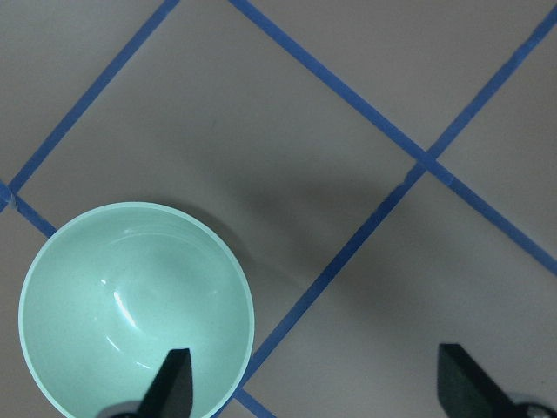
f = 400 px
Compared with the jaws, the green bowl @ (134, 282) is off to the left.
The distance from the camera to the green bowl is 12.0 inches.
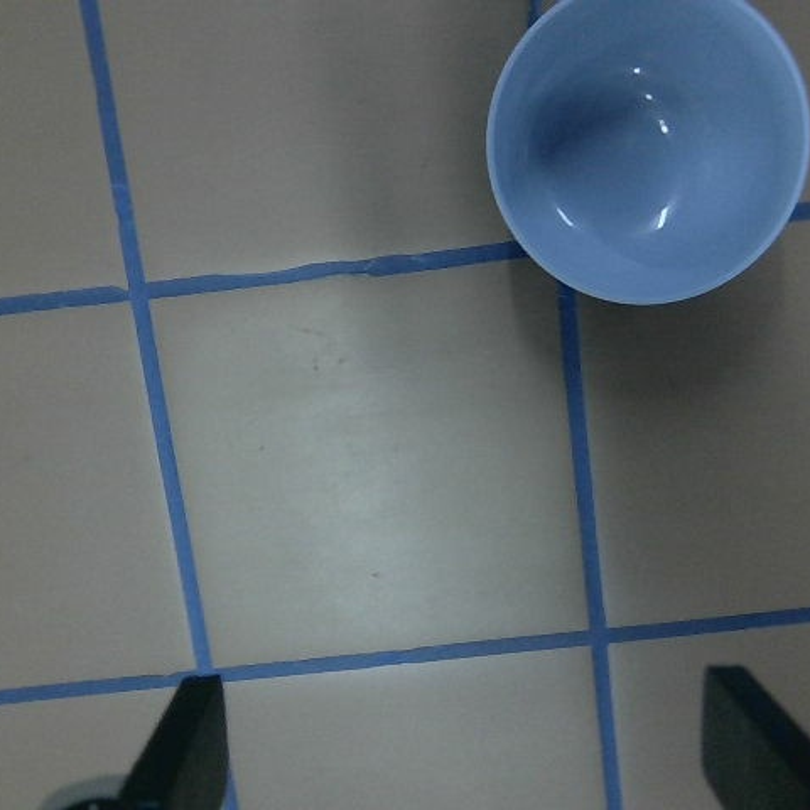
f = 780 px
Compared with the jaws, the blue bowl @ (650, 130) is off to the right.
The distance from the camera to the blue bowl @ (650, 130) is 16.4 inches.
